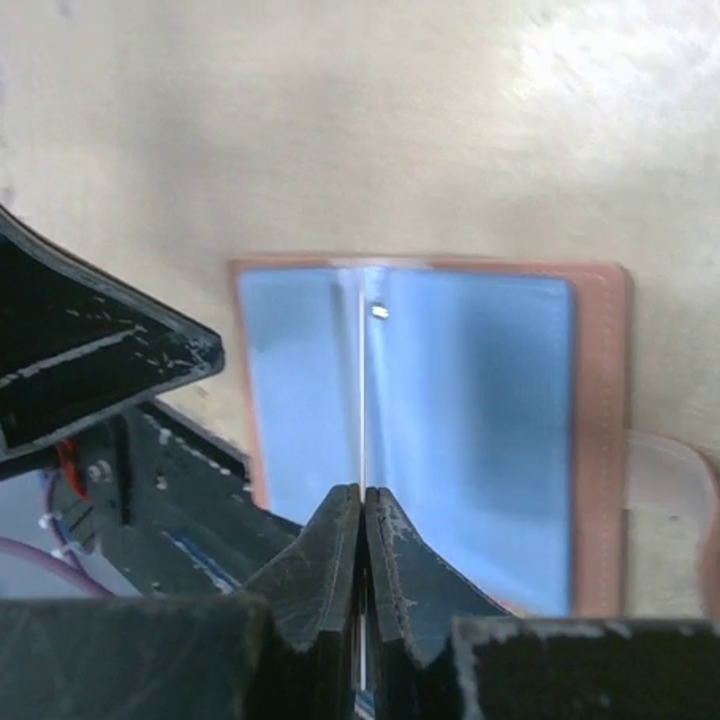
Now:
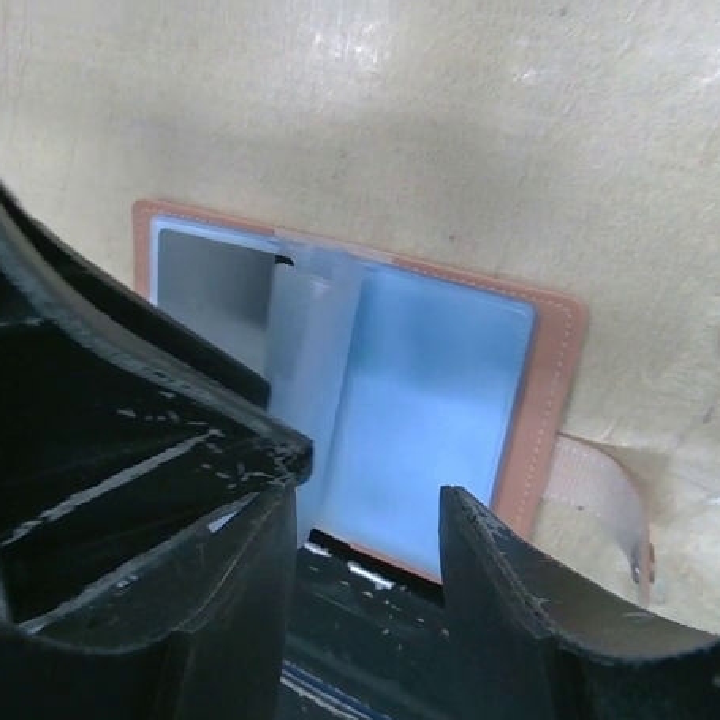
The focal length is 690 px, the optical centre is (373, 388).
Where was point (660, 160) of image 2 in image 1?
[657, 167]
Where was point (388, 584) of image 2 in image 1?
hidden
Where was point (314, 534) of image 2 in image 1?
hidden
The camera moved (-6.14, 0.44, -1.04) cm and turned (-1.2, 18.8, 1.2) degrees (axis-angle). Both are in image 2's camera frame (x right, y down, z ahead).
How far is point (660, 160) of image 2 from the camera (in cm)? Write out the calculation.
Same point in image 1: (657, 167)
Lens distortion: small
With the camera's turn undone = (657, 167) rotated by (1.2, -18.8, -1.2) degrees = (413, 164)
Parallax in x = 413 - 660 = -247 px
Pixels from centre = 413 - 373 = 40 px
Depth = (focal length × move right - pixels from centre × move ahead) / parallax = (690 × (-6.14) - 40 × (-1.04)) / (-247) = (-4236.6 - (-41.6)) / (-247) = -4195 / (-247) = 17.0 cm
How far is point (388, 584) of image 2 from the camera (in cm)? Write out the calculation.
Same point in image 1: hidden, so can't triangulate
Depth by eye ≈ 24.5 cm
